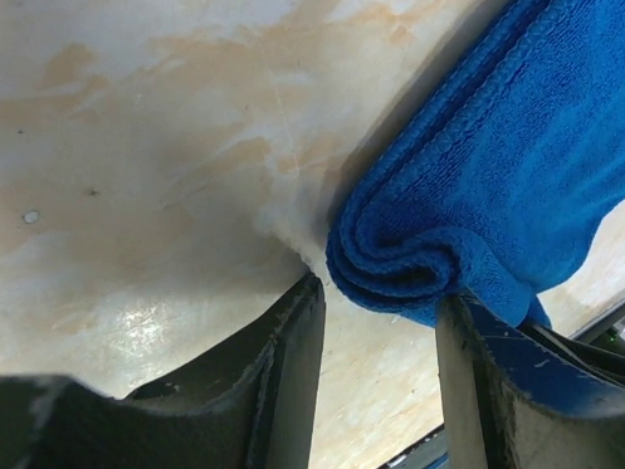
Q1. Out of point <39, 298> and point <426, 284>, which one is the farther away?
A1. Of point <39, 298> and point <426, 284>, the more distant from the viewpoint is point <426, 284>.

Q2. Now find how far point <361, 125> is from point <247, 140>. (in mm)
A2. The 3D distance between point <247, 140> and point <361, 125> comes to 29 millimeters.

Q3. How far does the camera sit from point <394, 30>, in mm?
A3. Point <394, 30> has a depth from the camera of 109 millimeters.

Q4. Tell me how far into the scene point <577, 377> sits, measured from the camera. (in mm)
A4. Looking through the camera, point <577, 377> is about 77 millimeters away.

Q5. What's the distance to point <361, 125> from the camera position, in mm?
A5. The distance between the lens and point <361, 125> is 122 millimeters.

